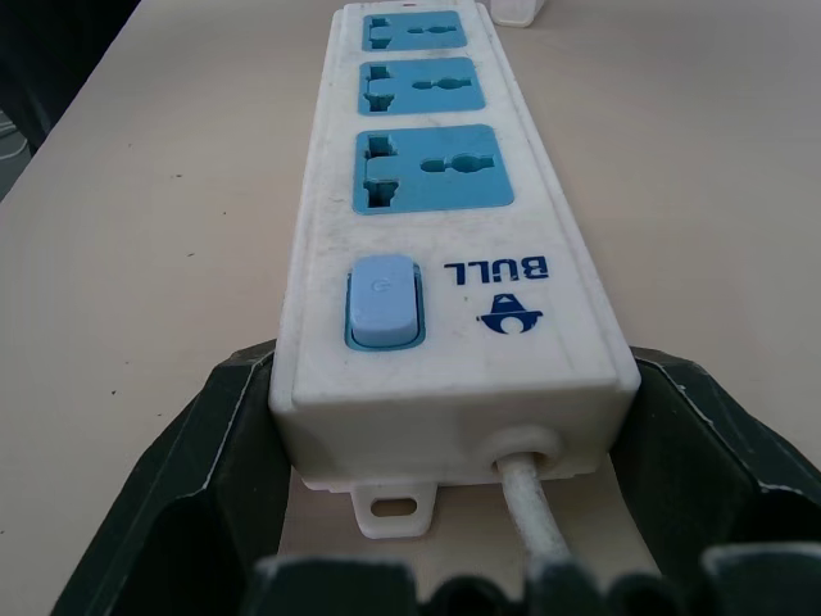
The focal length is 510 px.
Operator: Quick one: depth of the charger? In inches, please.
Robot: 3.0 in
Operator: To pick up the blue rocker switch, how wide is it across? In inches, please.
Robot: 0.4 in
